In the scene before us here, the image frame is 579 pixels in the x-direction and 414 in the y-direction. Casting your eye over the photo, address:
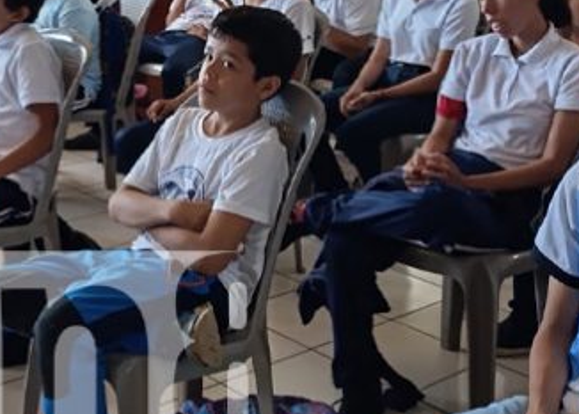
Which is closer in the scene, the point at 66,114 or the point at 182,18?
the point at 66,114

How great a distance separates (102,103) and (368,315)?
204 centimetres

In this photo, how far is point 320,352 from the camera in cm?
282

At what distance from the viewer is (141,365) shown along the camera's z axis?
1776 millimetres

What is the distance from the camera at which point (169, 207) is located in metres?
2.00

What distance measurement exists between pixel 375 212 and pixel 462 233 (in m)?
0.19

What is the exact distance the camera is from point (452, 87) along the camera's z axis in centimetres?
258

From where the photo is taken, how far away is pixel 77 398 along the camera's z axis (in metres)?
1.85

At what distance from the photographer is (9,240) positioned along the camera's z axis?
98.2 inches

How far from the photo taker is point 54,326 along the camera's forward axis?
5.91 ft

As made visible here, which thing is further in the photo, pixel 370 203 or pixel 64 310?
pixel 370 203

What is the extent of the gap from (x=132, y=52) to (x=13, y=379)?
173cm

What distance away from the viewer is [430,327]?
301 cm

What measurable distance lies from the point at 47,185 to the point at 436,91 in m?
1.34

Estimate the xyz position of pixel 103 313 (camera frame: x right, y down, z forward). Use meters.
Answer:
(-0.30, 0.17, 1.78)

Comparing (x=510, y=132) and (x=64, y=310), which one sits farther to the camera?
(x=510, y=132)

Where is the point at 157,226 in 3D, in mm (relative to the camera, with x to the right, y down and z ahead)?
(-245, 36, 2025)

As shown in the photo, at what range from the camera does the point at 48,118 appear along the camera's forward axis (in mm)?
2516

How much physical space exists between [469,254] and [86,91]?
2.08 meters

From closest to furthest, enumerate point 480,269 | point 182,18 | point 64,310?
point 64,310, point 480,269, point 182,18

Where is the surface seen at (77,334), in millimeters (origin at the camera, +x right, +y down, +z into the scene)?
(-350, 211, 1803)

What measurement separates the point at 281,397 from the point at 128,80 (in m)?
2.10

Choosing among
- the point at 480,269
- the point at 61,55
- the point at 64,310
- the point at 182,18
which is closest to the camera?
the point at 64,310
